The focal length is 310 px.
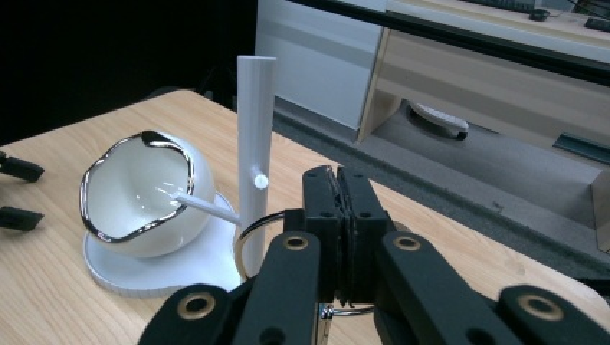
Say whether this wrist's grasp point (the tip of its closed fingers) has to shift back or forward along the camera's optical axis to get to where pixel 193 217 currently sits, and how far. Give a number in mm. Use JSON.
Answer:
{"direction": "forward", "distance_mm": 202}

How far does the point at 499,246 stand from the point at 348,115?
1.319 meters

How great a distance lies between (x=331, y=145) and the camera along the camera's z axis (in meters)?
1.694

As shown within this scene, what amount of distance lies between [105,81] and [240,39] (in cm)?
73.7

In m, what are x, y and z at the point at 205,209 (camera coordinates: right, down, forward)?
(-0.069, 0.026, 0.217)

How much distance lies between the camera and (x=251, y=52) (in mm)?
1803

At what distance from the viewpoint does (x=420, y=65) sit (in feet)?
4.515

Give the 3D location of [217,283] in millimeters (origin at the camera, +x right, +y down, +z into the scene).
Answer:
(-90, 117, 325)

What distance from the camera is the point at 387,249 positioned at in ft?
0.224

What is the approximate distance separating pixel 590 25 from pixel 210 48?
5.359 ft

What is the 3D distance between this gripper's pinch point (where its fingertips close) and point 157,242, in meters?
0.249

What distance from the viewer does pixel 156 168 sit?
1.219 ft

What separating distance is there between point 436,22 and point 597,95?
612mm

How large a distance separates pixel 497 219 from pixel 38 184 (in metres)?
1.551

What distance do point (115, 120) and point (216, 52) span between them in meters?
1.145

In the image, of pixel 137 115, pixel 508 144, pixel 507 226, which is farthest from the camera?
pixel 508 144

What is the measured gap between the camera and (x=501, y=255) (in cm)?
41.8

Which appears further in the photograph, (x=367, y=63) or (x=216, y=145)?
(x=367, y=63)

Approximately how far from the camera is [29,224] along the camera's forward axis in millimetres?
355

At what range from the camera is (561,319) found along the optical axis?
0.168 ft

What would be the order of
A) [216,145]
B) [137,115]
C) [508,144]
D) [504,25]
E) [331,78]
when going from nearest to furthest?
1. [216,145]
2. [137,115]
3. [504,25]
4. [331,78]
5. [508,144]

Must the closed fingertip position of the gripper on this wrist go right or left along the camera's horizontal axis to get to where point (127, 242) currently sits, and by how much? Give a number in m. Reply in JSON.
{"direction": "left", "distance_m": 0.172}

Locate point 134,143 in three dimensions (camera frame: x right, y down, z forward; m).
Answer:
(-0.190, -0.033, 0.349)

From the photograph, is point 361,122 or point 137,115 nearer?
point 137,115

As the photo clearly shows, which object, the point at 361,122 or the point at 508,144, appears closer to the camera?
the point at 361,122

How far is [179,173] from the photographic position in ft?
1.219

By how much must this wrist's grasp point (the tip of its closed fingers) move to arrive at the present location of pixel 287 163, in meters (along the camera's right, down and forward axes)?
(-0.038, -0.022, 0.415)
